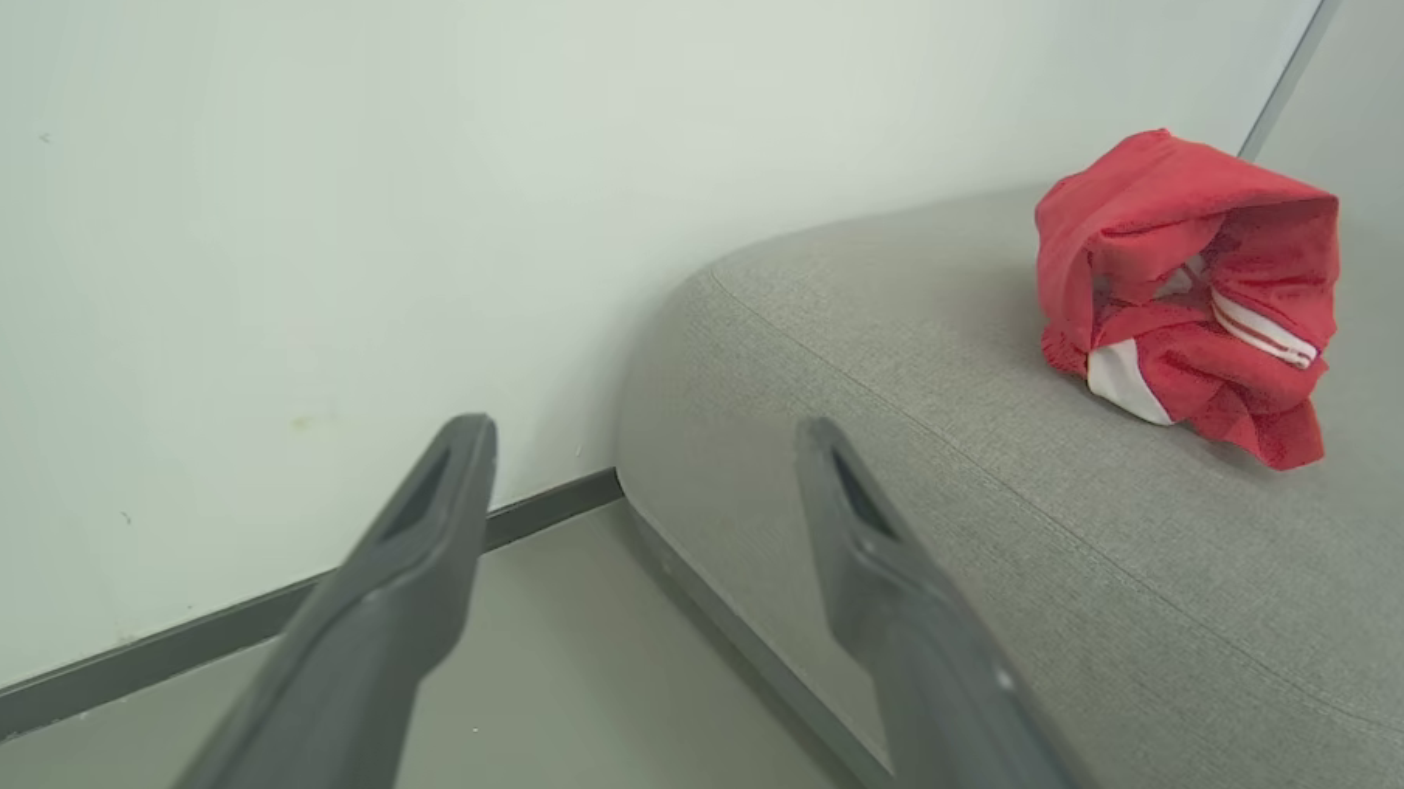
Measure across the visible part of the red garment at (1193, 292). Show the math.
True size ≈ 15.3 cm
Edges: (1146, 420), (1243, 161)
Size in the image = √((1243 - 1146)² + (420 - 161)²) = 277 px
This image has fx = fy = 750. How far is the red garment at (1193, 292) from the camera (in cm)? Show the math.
Distance from the camera = focal length · true size / size in the image = 750 · 15.3 / 277 = 41.4 cm
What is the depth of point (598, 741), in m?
0.61
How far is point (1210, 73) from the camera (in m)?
1.12
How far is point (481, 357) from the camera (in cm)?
60.9
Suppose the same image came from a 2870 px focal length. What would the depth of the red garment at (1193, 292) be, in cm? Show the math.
Distance from the camera = focal length · true size / size in the image = 2870 · 15.3 / 277 = 158.5 cm
